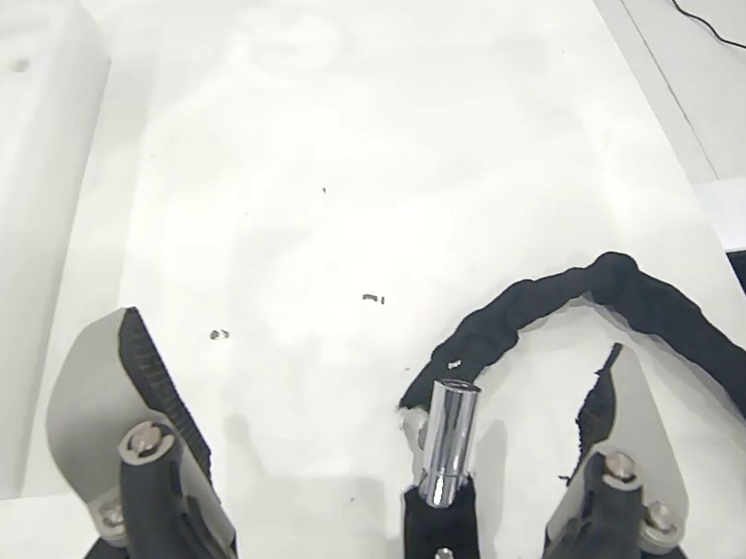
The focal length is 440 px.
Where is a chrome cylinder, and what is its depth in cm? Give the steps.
Location: (453, 398)
Endpoints: (424, 440), (469, 446)
Span in pixels = sqrt((469 - 424)^2 + (446 - 440)^2) = 45 px
Actual span ≈ 1.7 cm
Depth = focal length * actual span / span in pixels = 440 * 1.7 / 45 = 16.6 cm
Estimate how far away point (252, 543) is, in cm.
18.1
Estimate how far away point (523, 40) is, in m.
0.32
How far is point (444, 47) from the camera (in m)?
0.31
